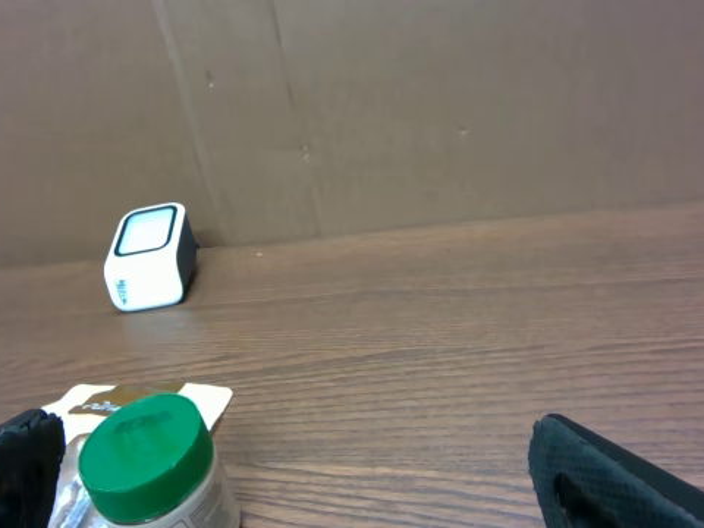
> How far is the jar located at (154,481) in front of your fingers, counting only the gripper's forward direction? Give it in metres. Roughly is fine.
0.09
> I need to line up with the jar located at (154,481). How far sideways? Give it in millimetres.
left 70
